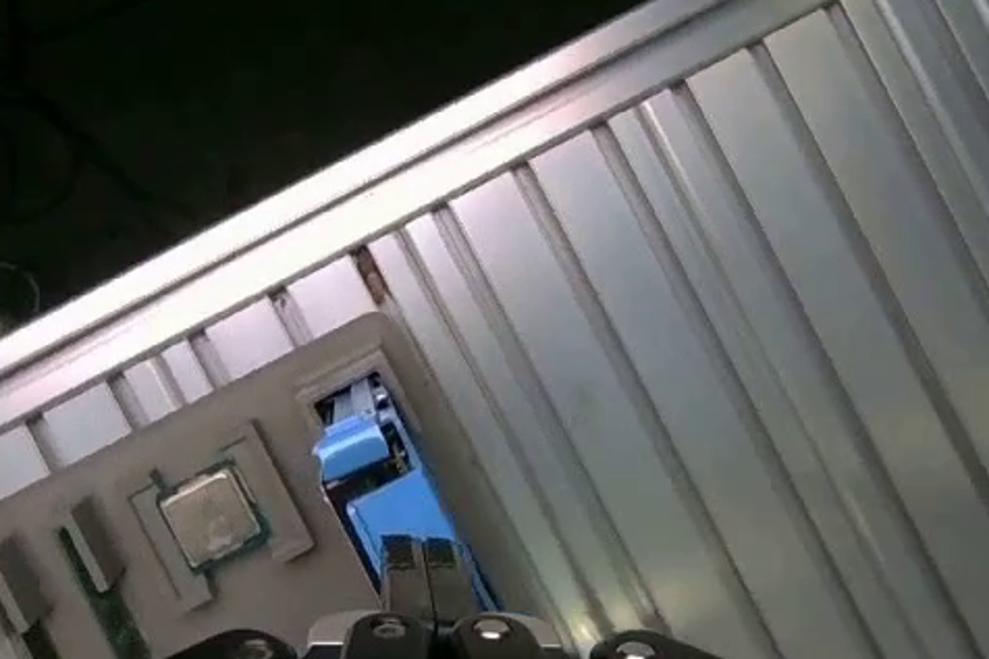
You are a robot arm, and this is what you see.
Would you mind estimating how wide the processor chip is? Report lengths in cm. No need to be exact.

around 3 cm

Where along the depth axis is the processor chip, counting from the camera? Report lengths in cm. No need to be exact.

around 33 cm

